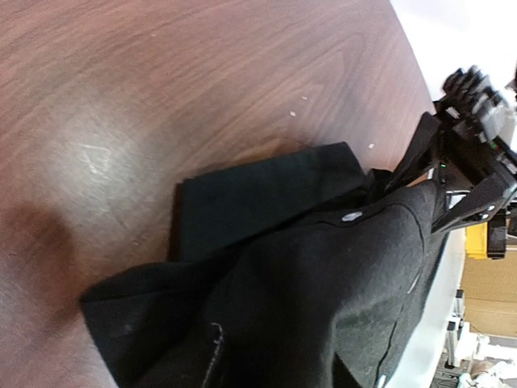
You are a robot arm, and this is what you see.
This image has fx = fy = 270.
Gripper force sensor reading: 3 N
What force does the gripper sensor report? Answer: 3 N
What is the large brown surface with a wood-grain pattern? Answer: A tabletop
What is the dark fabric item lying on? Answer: The dark fabric item is lying on the brown wood-grain table.
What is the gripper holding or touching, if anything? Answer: The gripper's jaws are touching a piece of black fabric.
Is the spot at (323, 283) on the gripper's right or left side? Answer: Right
